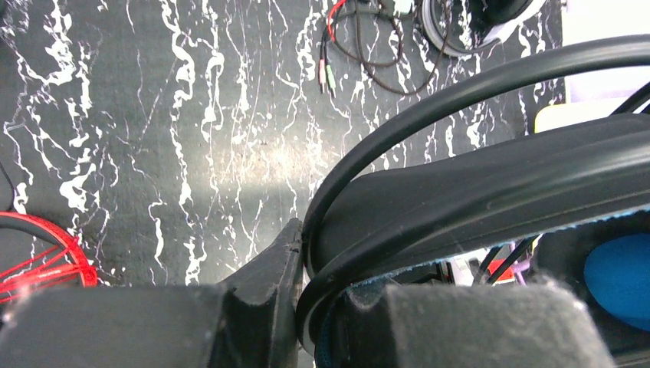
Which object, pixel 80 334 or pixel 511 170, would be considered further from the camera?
pixel 511 170

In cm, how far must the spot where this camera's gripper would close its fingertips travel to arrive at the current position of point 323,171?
34.9

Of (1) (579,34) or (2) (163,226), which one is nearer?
(2) (163,226)

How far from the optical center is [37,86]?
38.4cm

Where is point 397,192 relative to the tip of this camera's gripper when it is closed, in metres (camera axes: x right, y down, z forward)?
(0.024, -0.016, -0.056)

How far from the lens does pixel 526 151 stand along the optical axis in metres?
0.08

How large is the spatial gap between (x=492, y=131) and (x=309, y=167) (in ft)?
1.16

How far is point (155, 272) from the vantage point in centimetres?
42.4

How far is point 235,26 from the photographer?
45.6 cm

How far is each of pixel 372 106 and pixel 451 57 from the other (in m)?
0.18

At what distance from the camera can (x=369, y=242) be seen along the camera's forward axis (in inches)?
3.02

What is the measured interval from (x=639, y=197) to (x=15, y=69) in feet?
1.75

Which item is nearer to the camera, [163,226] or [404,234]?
[404,234]

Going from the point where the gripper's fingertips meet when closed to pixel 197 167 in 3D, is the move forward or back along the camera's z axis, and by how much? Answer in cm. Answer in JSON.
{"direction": "forward", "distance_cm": 29.1}

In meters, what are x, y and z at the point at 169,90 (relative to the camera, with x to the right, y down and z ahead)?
(-0.195, -0.126, 0.429)

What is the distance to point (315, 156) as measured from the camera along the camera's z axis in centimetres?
49.2

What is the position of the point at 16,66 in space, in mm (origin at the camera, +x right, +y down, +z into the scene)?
(-349, -139, 378)

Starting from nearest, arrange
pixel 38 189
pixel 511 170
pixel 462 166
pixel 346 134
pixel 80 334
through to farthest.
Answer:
pixel 80 334
pixel 511 170
pixel 462 166
pixel 38 189
pixel 346 134

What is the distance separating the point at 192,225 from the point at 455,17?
0.55 meters

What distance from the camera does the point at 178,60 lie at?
17.04 inches

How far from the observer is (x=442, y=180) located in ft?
0.28

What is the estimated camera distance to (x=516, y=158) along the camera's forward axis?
75 millimetres

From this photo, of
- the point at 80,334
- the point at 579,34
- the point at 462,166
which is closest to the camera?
the point at 80,334

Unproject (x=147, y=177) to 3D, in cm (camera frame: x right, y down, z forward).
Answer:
(-21.9, -1.2, 42.1)

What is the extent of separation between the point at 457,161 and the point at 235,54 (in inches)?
17.12

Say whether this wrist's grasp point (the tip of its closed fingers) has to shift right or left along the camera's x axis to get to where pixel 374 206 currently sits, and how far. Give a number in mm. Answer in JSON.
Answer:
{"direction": "right", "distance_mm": 18}

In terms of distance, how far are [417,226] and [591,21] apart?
0.86 meters
